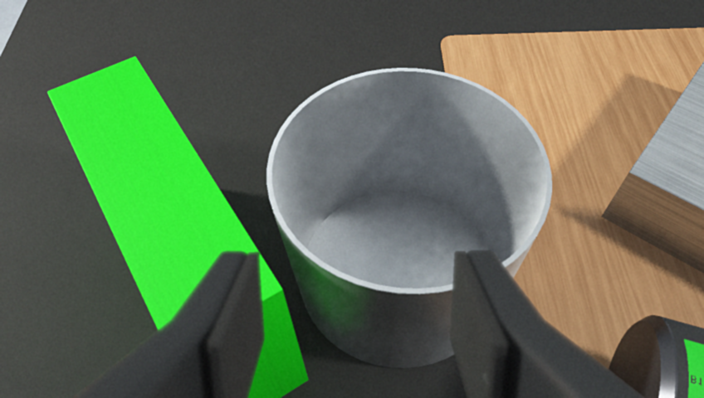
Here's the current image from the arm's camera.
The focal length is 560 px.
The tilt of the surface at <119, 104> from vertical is 90 deg.
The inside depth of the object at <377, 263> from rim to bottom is 10.4 centimeters.
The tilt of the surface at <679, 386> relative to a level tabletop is 8 deg.
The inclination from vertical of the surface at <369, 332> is 3 deg.
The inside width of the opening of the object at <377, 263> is 12.8 centimeters.
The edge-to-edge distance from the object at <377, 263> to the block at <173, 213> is 1.5 centimeters.
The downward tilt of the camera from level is 55 deg.
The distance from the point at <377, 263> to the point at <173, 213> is 14.8 centimeters.
